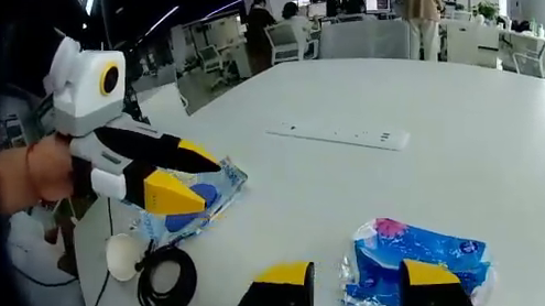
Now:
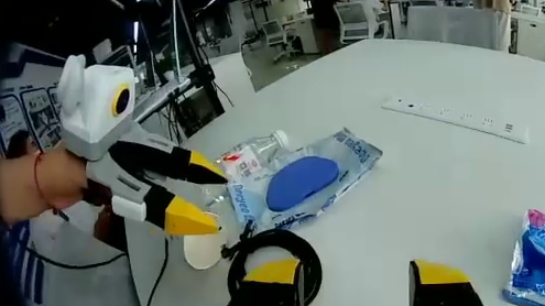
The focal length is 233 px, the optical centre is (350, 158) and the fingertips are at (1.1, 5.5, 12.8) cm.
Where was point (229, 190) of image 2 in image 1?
[141, 216]
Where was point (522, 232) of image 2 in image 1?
[353, 244]
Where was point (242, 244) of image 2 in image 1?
[146, 260]
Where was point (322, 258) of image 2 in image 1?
[199, 271]
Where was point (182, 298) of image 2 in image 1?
out of view
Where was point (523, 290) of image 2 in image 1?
[363, 300]
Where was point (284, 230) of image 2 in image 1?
[175, 247]
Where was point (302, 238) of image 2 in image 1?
[186, 253]
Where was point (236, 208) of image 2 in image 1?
[144, 230]
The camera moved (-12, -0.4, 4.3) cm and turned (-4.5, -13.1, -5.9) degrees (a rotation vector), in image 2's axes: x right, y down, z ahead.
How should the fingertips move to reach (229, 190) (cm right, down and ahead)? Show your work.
Same point in image 1: (141, 216)
Lens distortion: too large to triangulate
Estimated depth ≈ 30.0 cm
Right of the camera ≈ -17.4 cm
Down from the camera ≈ 4.8 cm
From the fingertips = (right, down, depth) - fingertips = (-17.4, 4.8, 30.0) - (1.1, 5.5, 12.8) = (-18.5, -0.7, 17.2) cm
Between the fingers? no
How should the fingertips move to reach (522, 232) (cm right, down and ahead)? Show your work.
Same point in image 1: (353, 244)
Lens distortion: too large to triangulate
Estimated depth ≈ 17.2 cm
Right of the camera ≈ 16.7 cm
Down from the camera ≈ 7.3 cm
From the fingertips = (right, down, depth) - fingertips = (16.7, 7.3, 17.2) - (1.1, 5.5, 12.8) = (15.6, 1.8, 4.4) cm
Between the fingers? no
